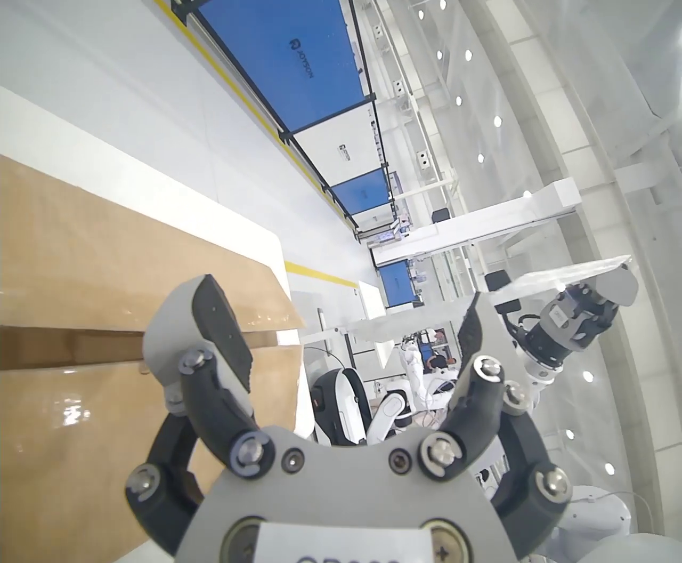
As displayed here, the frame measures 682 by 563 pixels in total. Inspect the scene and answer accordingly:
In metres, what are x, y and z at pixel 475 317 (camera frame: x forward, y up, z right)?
(0.104, -0.015, 0.052)

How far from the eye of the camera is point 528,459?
6.5 centimetres

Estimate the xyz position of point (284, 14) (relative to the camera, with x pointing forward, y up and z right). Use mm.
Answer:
(1731, 1945, -477)

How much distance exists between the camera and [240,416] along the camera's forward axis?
0.229ft

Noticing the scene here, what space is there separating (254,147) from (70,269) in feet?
7.994

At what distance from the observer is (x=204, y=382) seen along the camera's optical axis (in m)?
0.073

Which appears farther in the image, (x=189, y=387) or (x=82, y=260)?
(x=82, y=260)

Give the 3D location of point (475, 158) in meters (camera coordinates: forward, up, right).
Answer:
(6.152, 3.016, 3.090)

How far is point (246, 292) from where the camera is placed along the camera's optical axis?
0.288 m

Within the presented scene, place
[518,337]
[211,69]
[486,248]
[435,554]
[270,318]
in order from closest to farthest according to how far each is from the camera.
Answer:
[435,554] → [270,318] → [518,337] → [211,69] → [486,248]

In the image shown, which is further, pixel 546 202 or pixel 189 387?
pixel 546 202

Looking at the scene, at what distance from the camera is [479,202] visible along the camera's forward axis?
6.170 metres

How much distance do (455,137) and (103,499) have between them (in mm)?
7597

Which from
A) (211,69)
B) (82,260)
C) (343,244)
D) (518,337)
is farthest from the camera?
(343,244)

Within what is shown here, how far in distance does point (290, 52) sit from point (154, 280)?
265.4cm

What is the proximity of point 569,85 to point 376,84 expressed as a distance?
371.4cm

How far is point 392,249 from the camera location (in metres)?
6.433

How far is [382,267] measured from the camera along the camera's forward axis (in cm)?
684.5

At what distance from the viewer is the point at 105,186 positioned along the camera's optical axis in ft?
1.105

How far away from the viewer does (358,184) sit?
13.680ft

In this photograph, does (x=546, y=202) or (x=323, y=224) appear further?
(x=546, y=202)

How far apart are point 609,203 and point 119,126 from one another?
6.275 metres

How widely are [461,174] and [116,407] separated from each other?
7270mm
